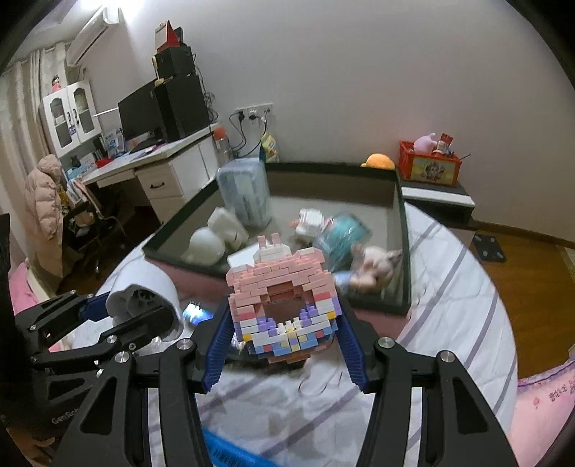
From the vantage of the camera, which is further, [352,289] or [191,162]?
[191,162]

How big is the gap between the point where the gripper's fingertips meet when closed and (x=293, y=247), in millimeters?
144

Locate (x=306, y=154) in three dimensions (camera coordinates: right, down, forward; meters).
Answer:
(0.141, -0.562, 1.282)

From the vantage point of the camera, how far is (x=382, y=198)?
1.009 feet

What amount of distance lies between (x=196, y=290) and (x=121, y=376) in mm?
179

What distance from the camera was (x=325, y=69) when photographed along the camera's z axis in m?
0.896

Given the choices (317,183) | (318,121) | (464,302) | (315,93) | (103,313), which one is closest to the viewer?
(103,313)

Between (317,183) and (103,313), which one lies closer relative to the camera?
(103,313)

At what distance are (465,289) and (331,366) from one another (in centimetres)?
17.0

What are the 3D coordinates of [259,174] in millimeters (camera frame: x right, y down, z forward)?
(-29, -90, 266)

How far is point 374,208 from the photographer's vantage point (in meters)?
0.308

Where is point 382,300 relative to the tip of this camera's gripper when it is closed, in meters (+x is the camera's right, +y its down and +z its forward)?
(0.066, 0.001, 0.007)

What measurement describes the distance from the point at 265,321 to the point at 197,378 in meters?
0.042

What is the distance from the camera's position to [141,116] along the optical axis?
44.46 inches

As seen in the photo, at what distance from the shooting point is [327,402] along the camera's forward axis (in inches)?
5.37

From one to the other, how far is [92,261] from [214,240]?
6.768 ft

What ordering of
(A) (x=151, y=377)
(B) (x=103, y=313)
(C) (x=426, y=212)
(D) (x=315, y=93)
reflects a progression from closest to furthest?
(A) (x=151, y=377) → (B) (x=103, y=313) → (C) (x=426, y=212) → (D) (x=315, y=93)

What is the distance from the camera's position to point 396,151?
3.584ft

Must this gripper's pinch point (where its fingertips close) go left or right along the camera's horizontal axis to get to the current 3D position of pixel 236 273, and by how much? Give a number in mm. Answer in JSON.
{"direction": "left", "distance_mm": 25}

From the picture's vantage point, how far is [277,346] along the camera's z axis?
91 mm

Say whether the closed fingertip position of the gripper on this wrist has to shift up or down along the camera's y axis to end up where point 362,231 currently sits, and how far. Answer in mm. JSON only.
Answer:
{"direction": "up", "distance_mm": 50}

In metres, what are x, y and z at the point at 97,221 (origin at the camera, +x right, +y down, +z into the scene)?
(-1.450, -0.187, 1.268)

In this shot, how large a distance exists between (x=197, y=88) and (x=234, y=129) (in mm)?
377

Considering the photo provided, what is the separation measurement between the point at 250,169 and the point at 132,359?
238 mm

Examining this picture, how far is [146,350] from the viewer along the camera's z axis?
0.183 meters

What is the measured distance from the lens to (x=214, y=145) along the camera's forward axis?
122.2cm

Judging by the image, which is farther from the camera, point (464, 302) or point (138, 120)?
point (138, 120)
